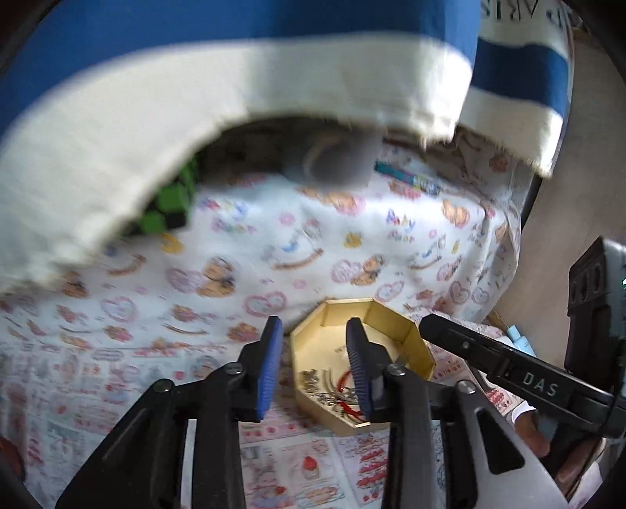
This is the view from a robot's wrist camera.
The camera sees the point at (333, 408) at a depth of 0.172 m.
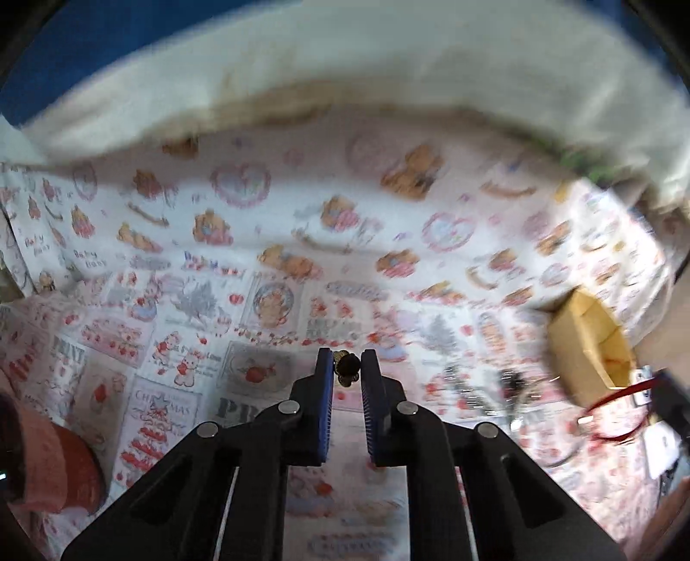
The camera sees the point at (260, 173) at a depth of 0.131 m.
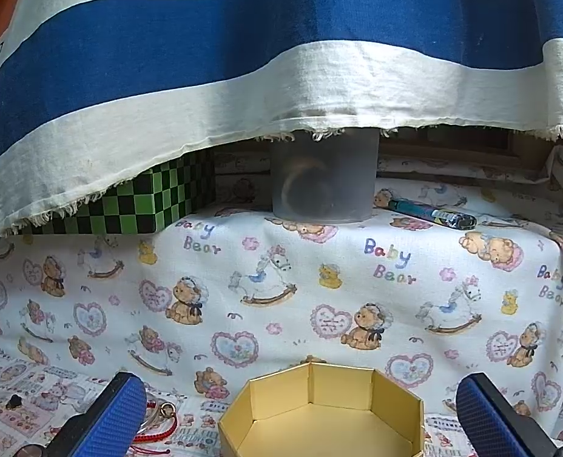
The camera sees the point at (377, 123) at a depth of 0.184 m.
